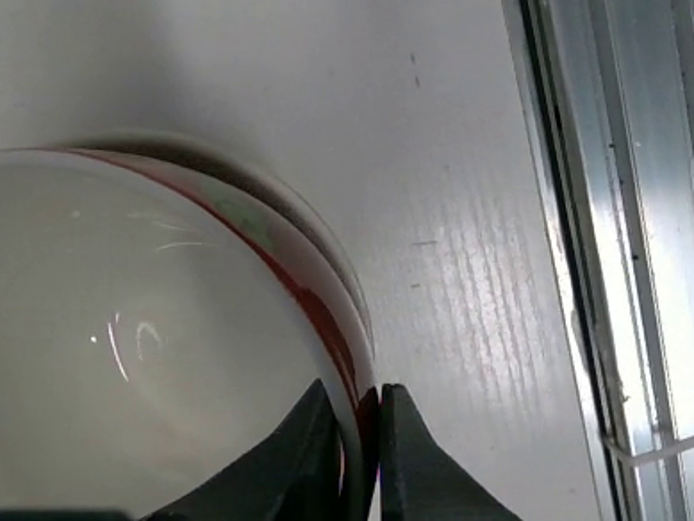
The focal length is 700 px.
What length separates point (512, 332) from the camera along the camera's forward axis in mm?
246

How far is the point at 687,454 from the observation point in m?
0.254

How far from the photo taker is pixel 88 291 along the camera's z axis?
17.1 centimetres

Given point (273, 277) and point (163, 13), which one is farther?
point (163, 13)

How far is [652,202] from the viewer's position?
9.55 inches

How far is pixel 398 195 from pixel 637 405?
119 millimetres

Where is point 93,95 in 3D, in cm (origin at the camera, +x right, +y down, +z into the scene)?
(-7.9, -5.1, 22.8)

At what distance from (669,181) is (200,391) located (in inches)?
6.85

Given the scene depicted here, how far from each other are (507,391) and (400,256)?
0.064 meters

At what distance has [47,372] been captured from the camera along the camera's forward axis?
176mm

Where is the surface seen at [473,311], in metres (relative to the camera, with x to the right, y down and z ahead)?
(0.045, 0.018, 0.244)

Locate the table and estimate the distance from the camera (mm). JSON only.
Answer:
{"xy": [448, 132], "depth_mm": 236}

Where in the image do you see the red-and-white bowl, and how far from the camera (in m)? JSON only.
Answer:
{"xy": [74, 329], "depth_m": 0.175}

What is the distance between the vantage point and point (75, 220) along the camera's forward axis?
0.512ft

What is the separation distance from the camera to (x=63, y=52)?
226 mm

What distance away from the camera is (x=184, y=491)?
0.621 feet

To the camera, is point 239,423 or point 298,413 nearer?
point 298,413

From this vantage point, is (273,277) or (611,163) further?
(611,163)

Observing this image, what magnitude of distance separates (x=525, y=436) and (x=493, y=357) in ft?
0.109
